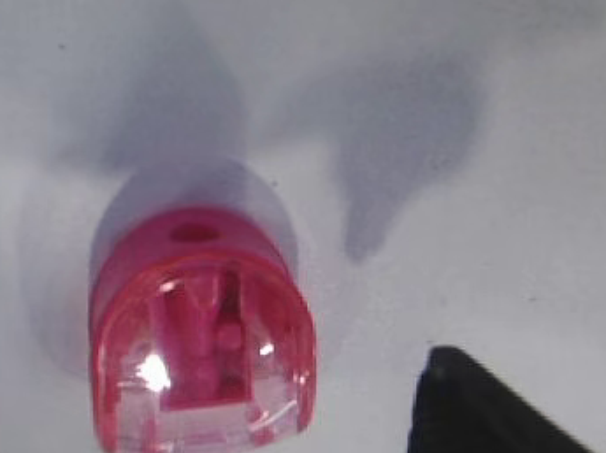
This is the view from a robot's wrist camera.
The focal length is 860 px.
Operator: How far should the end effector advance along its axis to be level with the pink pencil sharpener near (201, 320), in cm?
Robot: 1.5 centimetres
